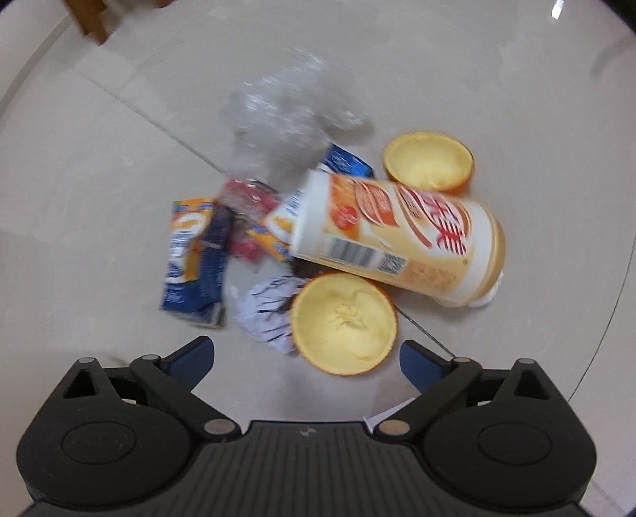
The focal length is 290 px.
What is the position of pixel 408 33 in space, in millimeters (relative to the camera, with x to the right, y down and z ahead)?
(140, -331, 296)

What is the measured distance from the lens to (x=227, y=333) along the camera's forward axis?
0.270 m

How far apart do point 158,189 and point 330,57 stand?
27.7cm

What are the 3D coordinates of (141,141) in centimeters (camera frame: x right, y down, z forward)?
(-24.1, -18.2, 34.2)

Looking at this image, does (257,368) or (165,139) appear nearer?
(257,368)

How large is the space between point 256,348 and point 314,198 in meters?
0.158

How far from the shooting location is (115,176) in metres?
0.341

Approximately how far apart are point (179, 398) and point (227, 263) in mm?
223

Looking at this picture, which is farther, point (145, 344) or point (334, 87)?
point (145, 344)

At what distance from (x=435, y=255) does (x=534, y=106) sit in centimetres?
30.3

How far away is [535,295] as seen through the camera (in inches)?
8.78

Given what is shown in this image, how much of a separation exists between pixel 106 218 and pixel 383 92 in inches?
15.35

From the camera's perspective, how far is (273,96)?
23.0 centimetres

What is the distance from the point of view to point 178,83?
0.351m

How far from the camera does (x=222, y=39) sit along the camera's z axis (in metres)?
0.354

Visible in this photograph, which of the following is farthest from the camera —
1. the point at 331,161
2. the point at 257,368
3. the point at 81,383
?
the point at 257,368

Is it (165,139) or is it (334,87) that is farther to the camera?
(165,139)

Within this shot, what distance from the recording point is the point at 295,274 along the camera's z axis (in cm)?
23.2

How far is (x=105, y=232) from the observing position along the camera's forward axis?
1.074ft

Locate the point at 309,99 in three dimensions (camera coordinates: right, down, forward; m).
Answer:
(0.000, -0.150, 0.230)

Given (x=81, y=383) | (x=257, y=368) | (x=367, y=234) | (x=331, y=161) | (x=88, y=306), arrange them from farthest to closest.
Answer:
(x=88, y=306)
(x=257, y=368)
(x=331, y=161)
(x=367, y=234)
(x=81, y=383)

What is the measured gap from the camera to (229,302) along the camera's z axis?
0.901 feet

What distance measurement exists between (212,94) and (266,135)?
17.8cm
